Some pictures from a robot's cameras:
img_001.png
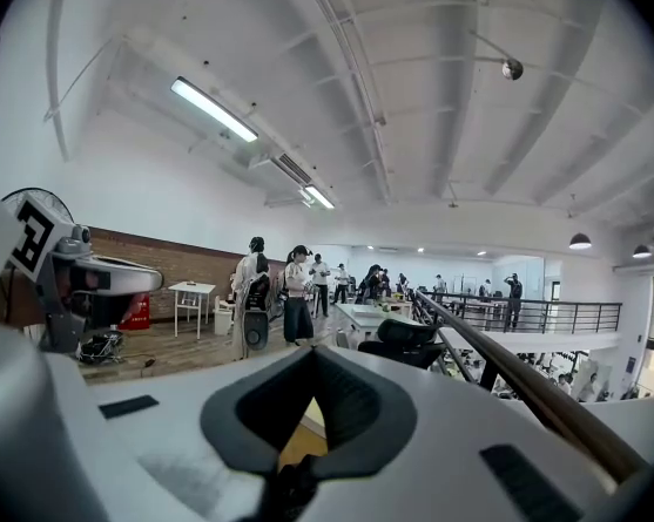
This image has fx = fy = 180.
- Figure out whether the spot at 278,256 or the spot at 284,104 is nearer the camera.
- Pretty sure it's the spot at 284,104.
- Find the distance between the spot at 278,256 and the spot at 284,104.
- Roughly 3.35 m.
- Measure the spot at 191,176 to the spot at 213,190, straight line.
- It comes to 0.44 m.
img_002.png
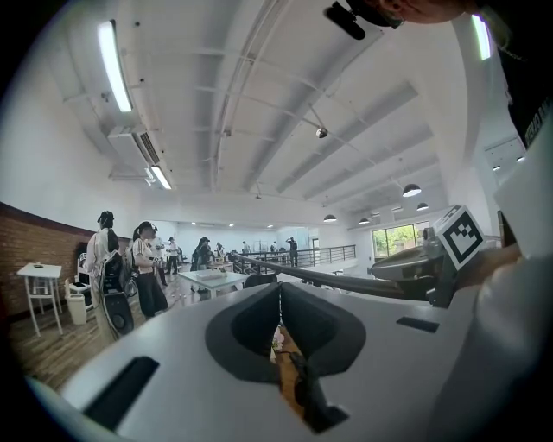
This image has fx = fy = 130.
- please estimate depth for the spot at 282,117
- Its depth is about 2.00 m.
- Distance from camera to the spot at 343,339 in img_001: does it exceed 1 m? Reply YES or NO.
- YES.
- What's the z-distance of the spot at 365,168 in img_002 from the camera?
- I'd estimate 3.27 m.
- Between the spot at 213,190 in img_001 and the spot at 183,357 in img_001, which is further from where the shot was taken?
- I'd go with the spot at 213,190 in img_001.
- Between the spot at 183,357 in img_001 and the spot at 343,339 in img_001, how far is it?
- That's roughly 1.78 m.
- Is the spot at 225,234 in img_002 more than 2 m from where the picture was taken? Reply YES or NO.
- YES.
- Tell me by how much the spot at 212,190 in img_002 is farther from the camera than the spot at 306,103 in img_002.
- 2.36 m more distance.
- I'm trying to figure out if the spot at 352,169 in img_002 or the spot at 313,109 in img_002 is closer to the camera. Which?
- the spot at 313,109 in img_002
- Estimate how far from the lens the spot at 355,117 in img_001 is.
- It's 1.95 m away.
